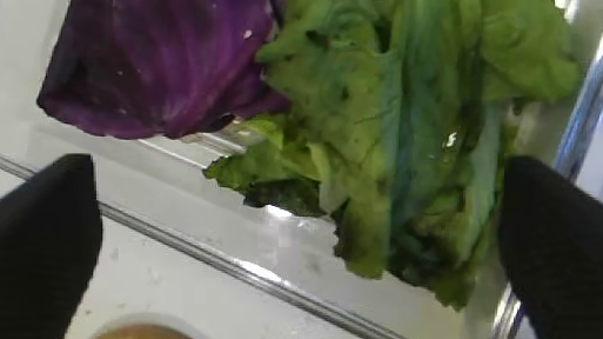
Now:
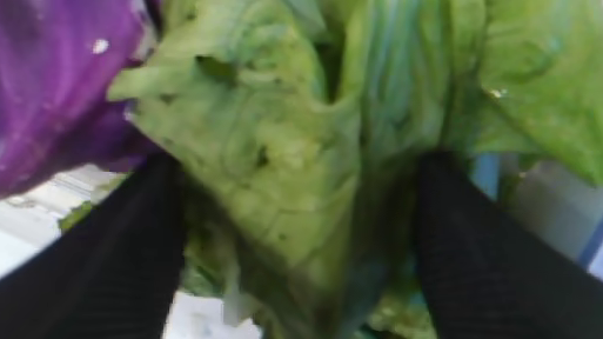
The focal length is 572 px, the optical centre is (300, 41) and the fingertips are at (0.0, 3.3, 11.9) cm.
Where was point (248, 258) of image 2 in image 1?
[336, 159]
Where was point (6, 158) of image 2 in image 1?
[188, 105]
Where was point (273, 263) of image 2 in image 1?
[351, 156]
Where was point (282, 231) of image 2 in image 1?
[356, 136]
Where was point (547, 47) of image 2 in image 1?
[519, 26]
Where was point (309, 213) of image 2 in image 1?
[372, 119]
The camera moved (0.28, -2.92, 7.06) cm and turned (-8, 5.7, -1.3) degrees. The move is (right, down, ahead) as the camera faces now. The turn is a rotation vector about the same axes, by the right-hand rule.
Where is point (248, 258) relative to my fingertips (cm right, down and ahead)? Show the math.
Same point in image 1: (336, 159)
Lens distortion: small
Corrected for the turn = (336, 159) rotated by (8, -5.7, 1.3) degrees = (277, 78)
Shift in y = 78 − 258 = -180 px
Pixels from centre = 78 − 41 = 37 px
Depth = (focal length × move down − pixels from centre × move ahead) ÷ shift = (572 × (-2.92) − 37 × 7.06) ÷ (-180) = (-1670.24 − 261.22) ÷ (-180) = -1931.46 ÷ (-180) = 10.7 cm
Right of the camera = (x − centre x) × depth ÷ focal length = (248 − 300) × 10.7 ÷ 572 = -1.0 cm
Down from the camera = (y − centre y) × depth ÷ focal length = (258 − 41) × 10.7 ÷ 572 = 4.1 cm
Offset = (right, down, depth) − fingertips = (-1.0, 4.1, 10.7) − (0.0, 3.3, 11.9) = (-1.0, 0.8, -1.2) cm
Between the fingers? yes
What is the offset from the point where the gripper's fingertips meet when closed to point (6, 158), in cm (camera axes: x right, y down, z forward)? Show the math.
Same point in image 1: (188, 105)
Lens distortion: small
Corrected for the turn = (188, 105) rotated by (8, -5.7, 1.3) degrees = (128, 22)
Shift in y = 22 − 158 = -136 px
Pixels from centre = 22 − 41 = -19 px
Depth = (focal length × move down − pixels from centre × move ahead) ÷ shift = (572 × (-2.92) − (-19) × 7.06) ÷ (-136) = (-1670.24 − (-134.14)) ÷ (-136) = -1536.1 ÷ (-136) = 11.3 cm
Right of the camera = (x − centre x) × depth ÷ focal length = (6 − 300) × 11.3 ÷ 572 = -5.8 cm
Down from the camera = (y − centre y) × depth ÷ focal length = (158 − 41) × 11.3 ÷ 572 = 2.3 cm
Offset = (right, down, depth) − fingertips = (-5.8, 2.3, 11.3) − (0.0, 3.3, 11.9) = (-5.8, -1.0, -0.6) cm
Between the fingers? no
